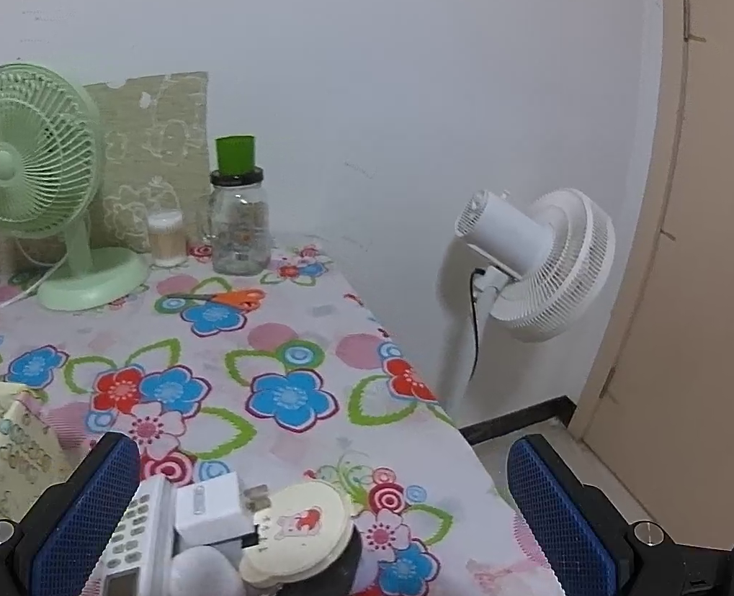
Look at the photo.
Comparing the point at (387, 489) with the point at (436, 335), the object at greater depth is the point at (436, 335).
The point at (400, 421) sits 36.5 centimeters from the camera.
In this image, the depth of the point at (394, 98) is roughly 70.0 centimeters.
